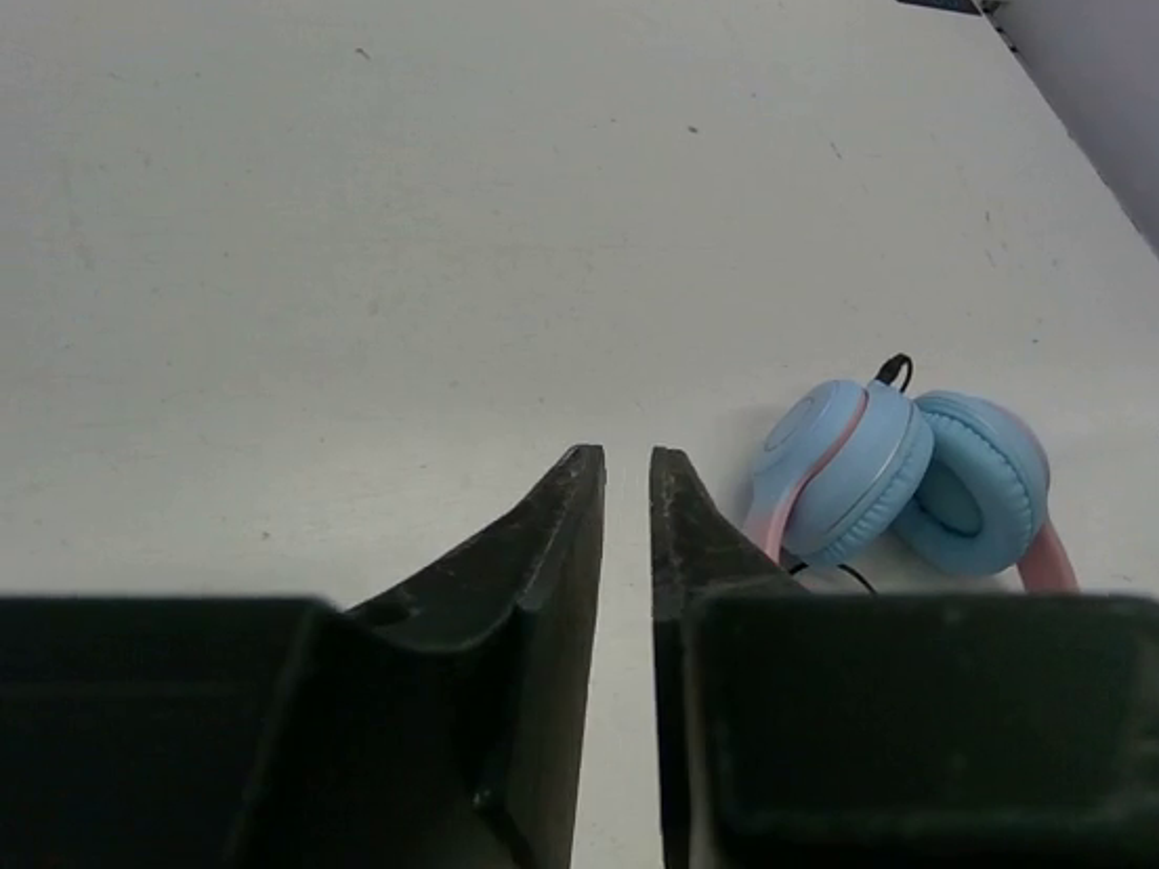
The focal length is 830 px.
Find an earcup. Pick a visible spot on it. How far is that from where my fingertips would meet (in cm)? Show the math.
Where the fingertips would meet: at (626, 466), depth ≈ 14.9 cm
Earcup: at (973, 517), depth ≈ 38.0 cm
Ahead = object depth - fingertip depth = 38.0 - 14.9 = 23.1 cm
Right of the fingertips ≈ 15.2 cm
Down from the fingertips ≈ 5.0 cm
Straight-line distance = √(ahead² + right² + down²) = √(23.1² + 15.2² + 5.0²) = 28.1 cm
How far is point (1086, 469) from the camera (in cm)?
49.9
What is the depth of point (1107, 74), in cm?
75.7
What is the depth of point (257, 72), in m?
0.44
